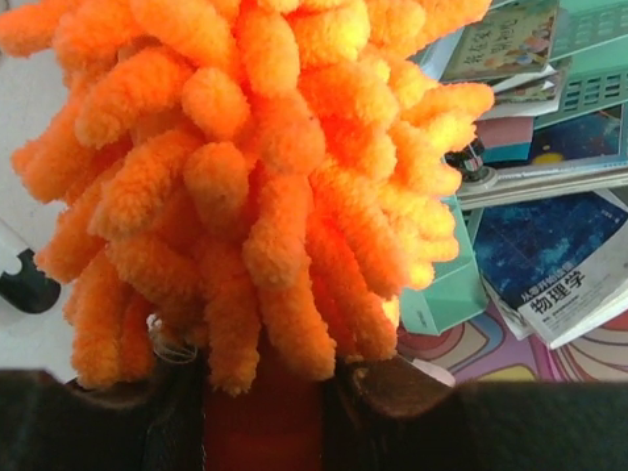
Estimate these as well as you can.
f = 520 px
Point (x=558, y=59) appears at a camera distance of 58.6 cm.
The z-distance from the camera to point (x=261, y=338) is 9.1 cm.
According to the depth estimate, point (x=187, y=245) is 8.6 cm from the camera.
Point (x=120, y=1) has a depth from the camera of 7.8 cm.
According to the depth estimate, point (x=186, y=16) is 7.6 cm from the camera.
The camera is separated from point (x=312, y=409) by 9.7 cm.
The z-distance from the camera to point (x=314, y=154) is 8.3 cm.
